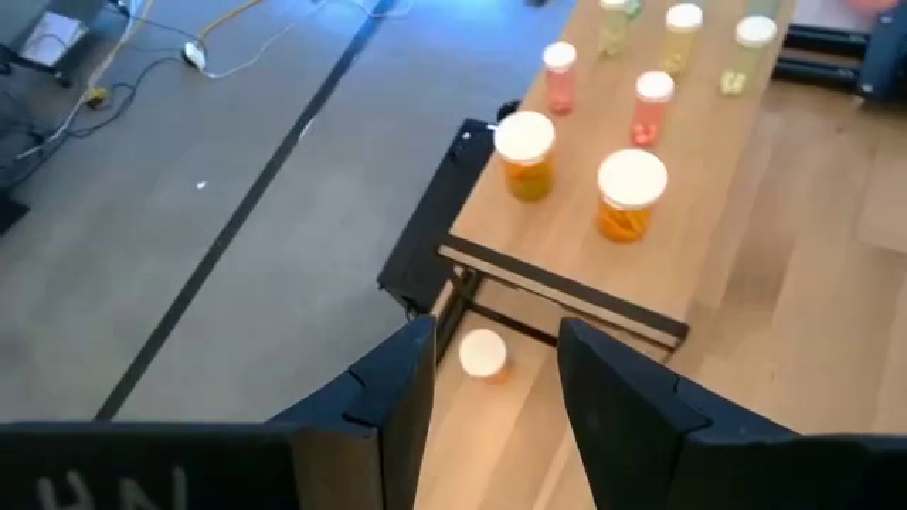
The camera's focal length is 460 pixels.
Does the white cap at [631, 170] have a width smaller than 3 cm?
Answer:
no
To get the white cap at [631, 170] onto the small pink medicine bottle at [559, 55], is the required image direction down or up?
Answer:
up
